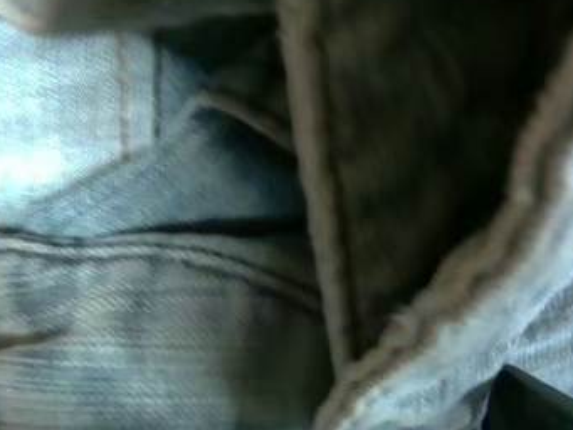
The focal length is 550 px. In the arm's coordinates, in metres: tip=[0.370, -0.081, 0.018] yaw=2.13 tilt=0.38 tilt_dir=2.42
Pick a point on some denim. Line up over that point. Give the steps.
Denim: at (353, 197)
Where the gripper would land: (217, 392)
Offset right in the image ≈ 0.021 m
Offset up in the image ≈ 0.035 m
Image right, in the arm's axes = (cos(yaw), sin(yaw)) = (cos(2.13), sin(2.13)) = (-0.531, 0.848)
Image up, in the arm's axes = (-sin(yaw), cos(yaw)) = (-0.848, -0.531)
Move = offset right × image right + offset up × image up = 0.021 × (-0.531, 0.848) + 0.035 × (-0.848, -0.531) = (-0.041, -0.001) m
Goal = tip + move = (0.370, -0.081) + (-0.041, -0.001) = (0.329, -0.082) m
Distance to move = √((-0.041)² + (-0.001)²) = 0.041 m
Lined up to begin with (within 0.02 m)? 0.041 ≥ 0.02, so no
